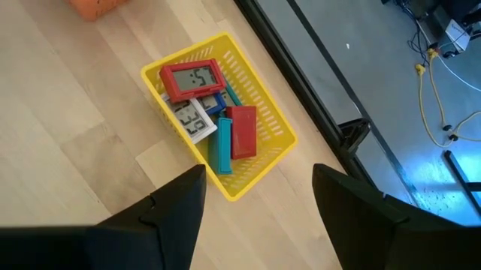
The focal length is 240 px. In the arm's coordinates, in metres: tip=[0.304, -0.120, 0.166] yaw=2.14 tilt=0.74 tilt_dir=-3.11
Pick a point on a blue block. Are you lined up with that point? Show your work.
Blue block: at (219, 138)
Going straight down, the gripper lands at: (179, 188)
Error right in the picture ≈ 0.034 m
Error up in the picture ≈ 0.053 m
Picture right, in the arm's axes = (cos(yaw), sin(yaw)) = (cos(2.14), sin(2.14)) = (-0.539, 0.842)
Picture up, in the arm's axes = (-sin(yaw), cos(yaw)) = (-0.842, -0.539)
Move = error right * picture right + error up * picture up = 0.034 * (-0.539, 0.842) + 0.053 * (-0.842, -0.539) = (-0.063, 0.000) m
Goal = tip + move = (0.304, -0.120) + (-0.063, 0.000) = (0.241, -0.120) m
Distance to move = sqrt((-0.063)^2 + 0.000^2) = 0.063 m
Lined up (within 0.02 m)? 0.063 >= 0.02, so no
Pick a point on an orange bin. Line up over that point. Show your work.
Orange bin: at (95, 10)
Going straight down, the gripper lands at: (179, 188)
Error right in the picture ≈ -0.102 m
Error up in the picture ≈ 0.177 m
Picture right, in the arm's axes = (cos(yaw), sin(yaw)) = (cos(2.14), sin(2.14)) = (-0.539, 0.842)
Picture up, in the arm's axes = (-sin(yaw), cos(yaw)) = (-0.842, -0.539)
Move = error right * picture right + error up * picture up = -0.102 * (-0.539, 0.842) + 0.177 * (-0.842, -0.539) = (-0.094, -0.181) m
Goal = tip + move = (0.304, -0.120) + (-0.094, -0.181) = (0.210, -0.301) m
Distance to move = sqrt((-0.094)^2 + (-0.181)^2) = 0.204 m
Already lined up (within 0.02 m)? 0.204 >= 0.02, so no
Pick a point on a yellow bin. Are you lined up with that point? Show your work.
Yellow bin: at (219, 48)
Going straight down, the gripper lands at: (179, 188)
Error right in the picture ≈ 0.028 m
Error up in the picture ≈ 0.158 m
Picture right, in the arm's axes = (cos(yaw), sin(yaw)) = (cos(2.14), sin(2.14)) = (-0.539, 0.842)
Picture up, in the arm's axes = (-sin(yaw), cos(yaw)) = (-0.842, -0.539)
Move = error right * picture right + error up * picture up = 0.028 * (-0.539, 0.842) + 0.158 * (-0.842, -0.539) = (-0.148, -0.062) m
Goal = tip + move = (0.304, -0.120) + (-0.148, -0.062) = (0.156, -0.182) m
Distance to move = sqrt((-0.148)^2 + (-0.062)^2) = 0.160 m
Lined up (within 0.02 m)? 0.160 >= 0.02, so no
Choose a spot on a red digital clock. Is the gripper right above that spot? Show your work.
Red digital clock: at (192, 79)
Going straight down, the gripper lands at: (179, 188)
Error right in the picture ≈ -0.003 m
Error up in the picture ≈ 0.106 m
Picture right, in the arm's axes = (cos(yaw), sin(yaw)) = (cos(2.14), sin(2.14)) = (-0.539, 0.842)
Picture up, in the arm's axes = (-sin(yaw), cos(yaw)) = (-0.842, -0.539)
Move = error right * picture right + error up * picture up = -0.003 * (-0.539, 0.842) + 0.106 * (-0.842, -0.539) = (-0.088, -0.060) m
Goal = tip + move = (0.304, -0.120) + (-0.088, -0.060) = (0.216, -0.180) m
Distance to move = sqrt((-0.088)^2 + (-0.060)^2) = 0.107 m
Lined up (within 0.02 m)? 0.107 >= 0.02, so no
